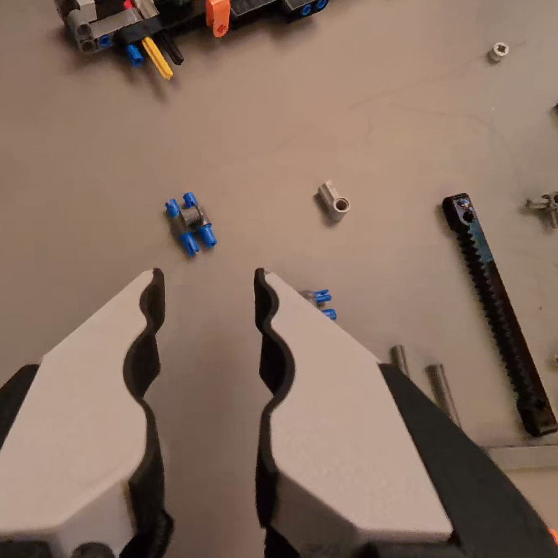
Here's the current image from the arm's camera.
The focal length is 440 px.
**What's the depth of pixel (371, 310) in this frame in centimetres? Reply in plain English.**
Somewhere near 19.2 cm.

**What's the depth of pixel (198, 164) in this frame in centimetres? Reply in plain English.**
Somewhere near 19.3 cm.

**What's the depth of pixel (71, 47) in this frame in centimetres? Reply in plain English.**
Somewhere near 19.5 cm.

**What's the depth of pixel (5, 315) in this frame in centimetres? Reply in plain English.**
Somewhere near 15.8 cm.

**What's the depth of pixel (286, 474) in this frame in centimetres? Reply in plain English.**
Somewhere near 6.9 cm.

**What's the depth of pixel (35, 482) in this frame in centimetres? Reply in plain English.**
Somewhere near 6.1 cm.

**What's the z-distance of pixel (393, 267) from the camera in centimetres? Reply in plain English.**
Approximately 19.9 cm.

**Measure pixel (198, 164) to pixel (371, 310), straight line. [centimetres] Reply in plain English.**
The distance is about 9.6 cm.

